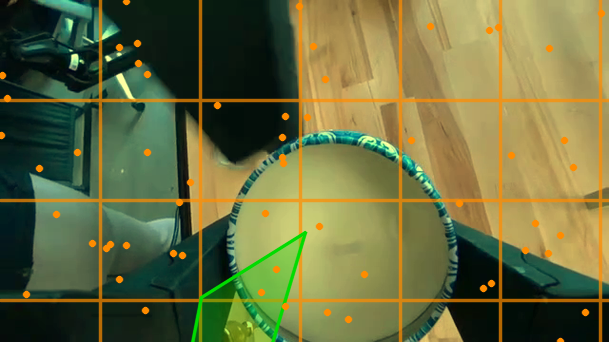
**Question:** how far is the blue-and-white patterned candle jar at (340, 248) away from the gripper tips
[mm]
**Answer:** 21 mm

